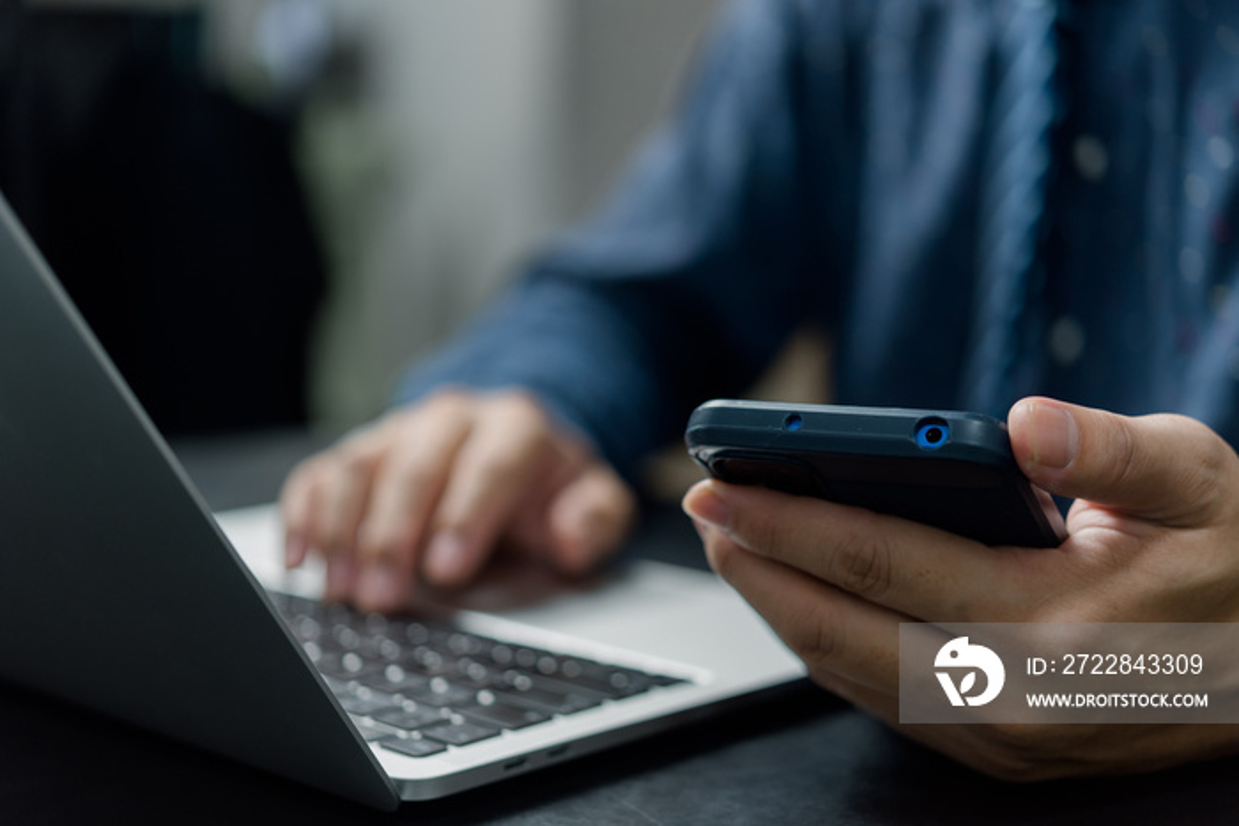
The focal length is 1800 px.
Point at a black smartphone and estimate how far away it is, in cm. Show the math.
Position in the image: (880, 464)
Edges: (689, 421), (1054, 503)
Size in pixels = sqrt((1054 - 689)^2 + (503 - 421)^2) = 374 px
Real size: about 8.6 cm
Distance from the camera = focal length * real size / size in pixels = 1800 * 8.6 / 374 = 41.4 cm
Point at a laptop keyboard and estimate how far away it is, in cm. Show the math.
Position in the image: (445, 678)
Edges: (307, 653), (682, 681)
Size in pixels = sqrt((682 - 307)^2 + (681 - 653)^2) = 376 px
Real size: about 10.7 cm
Distance from the camera = focal length * real size / size in pixels = 1800 * 10.7 / 376 = 51.2 cm
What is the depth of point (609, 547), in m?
0.710
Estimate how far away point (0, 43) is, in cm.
66.0
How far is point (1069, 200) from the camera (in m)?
0.717
